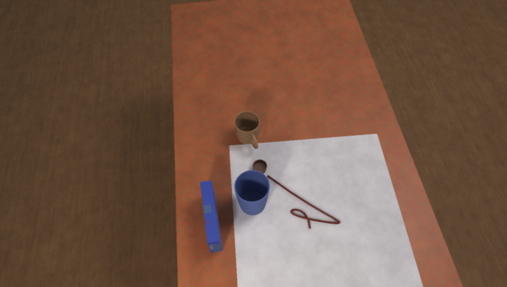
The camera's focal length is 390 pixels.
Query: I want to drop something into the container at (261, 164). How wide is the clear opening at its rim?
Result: 38 mm
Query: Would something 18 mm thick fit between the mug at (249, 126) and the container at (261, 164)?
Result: yes
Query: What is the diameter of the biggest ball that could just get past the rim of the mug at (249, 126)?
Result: 69 mm
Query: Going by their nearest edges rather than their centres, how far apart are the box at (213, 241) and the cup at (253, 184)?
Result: 55 mm
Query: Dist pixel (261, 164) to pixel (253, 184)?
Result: 89 mm
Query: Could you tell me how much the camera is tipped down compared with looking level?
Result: 58 deg
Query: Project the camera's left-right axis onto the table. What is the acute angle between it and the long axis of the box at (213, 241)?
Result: 80 deg
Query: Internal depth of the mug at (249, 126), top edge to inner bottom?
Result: 66 mm
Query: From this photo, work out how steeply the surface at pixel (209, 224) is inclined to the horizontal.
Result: 0 deg
